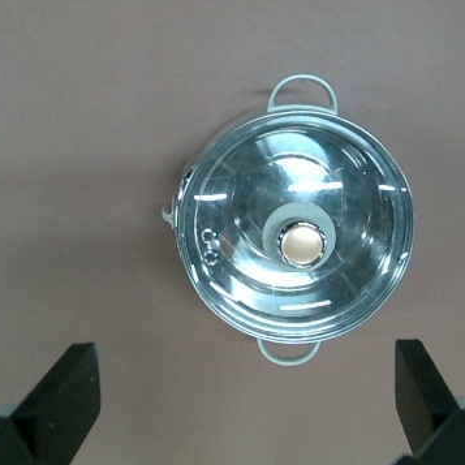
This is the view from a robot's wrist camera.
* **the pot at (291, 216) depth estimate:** 47 centimetres
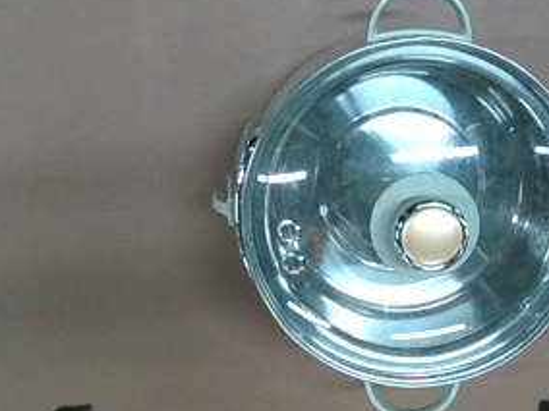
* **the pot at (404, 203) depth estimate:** 46 centimetres
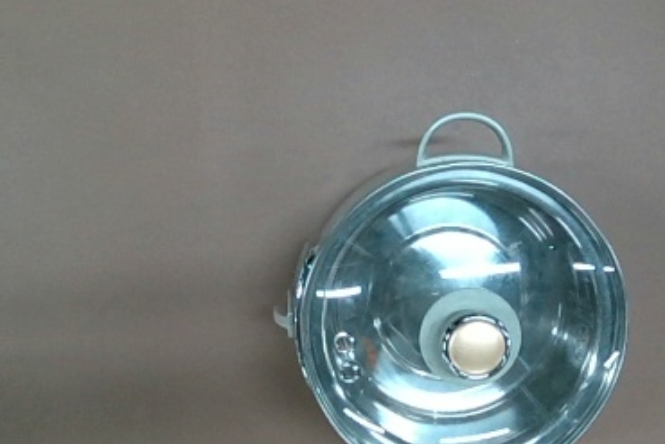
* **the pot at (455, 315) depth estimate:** 46 centimetres
